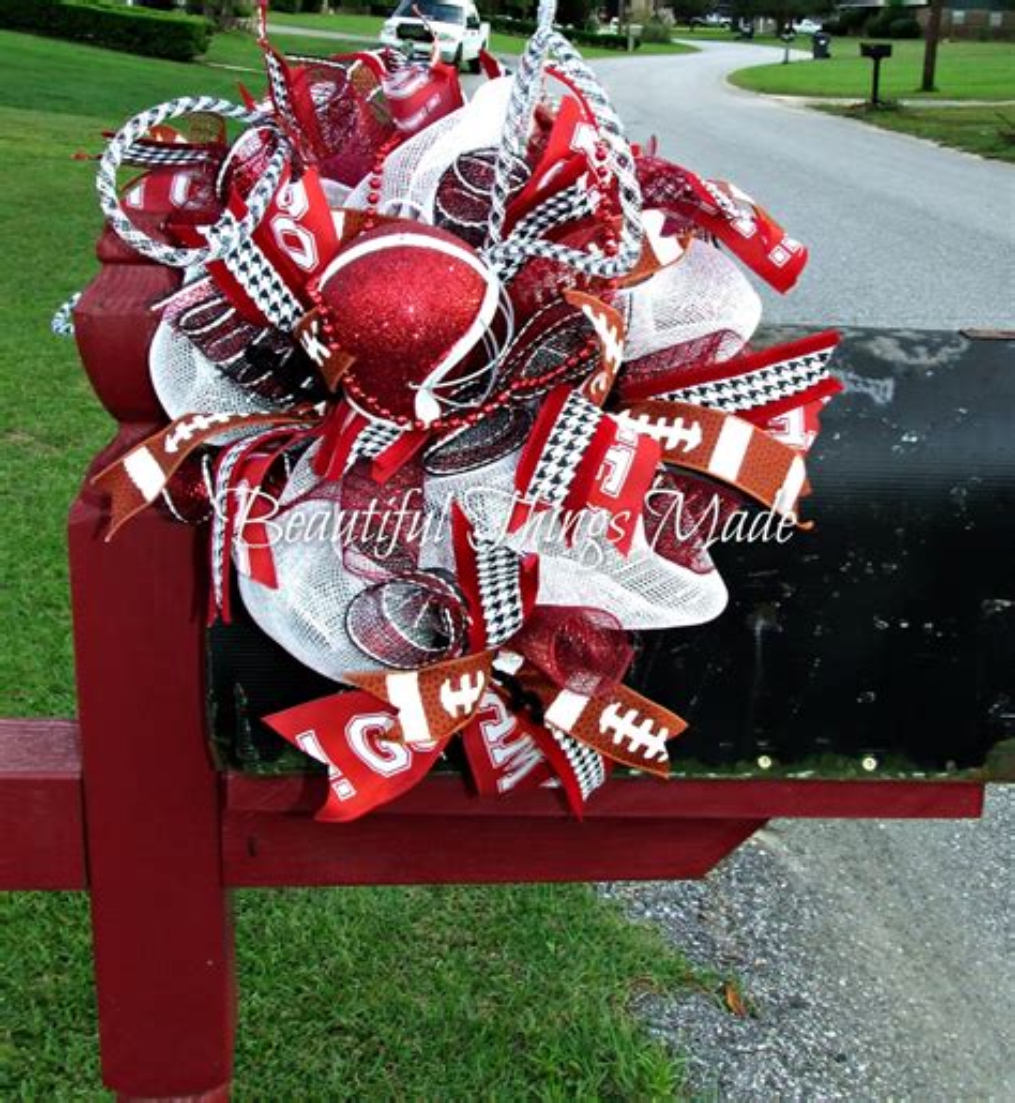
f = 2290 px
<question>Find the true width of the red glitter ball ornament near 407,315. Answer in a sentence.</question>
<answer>That'd be about 0.12 meters.</answer>
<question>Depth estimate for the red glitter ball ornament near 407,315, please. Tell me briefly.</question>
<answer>Estimated at 1.33 meters.</answer>
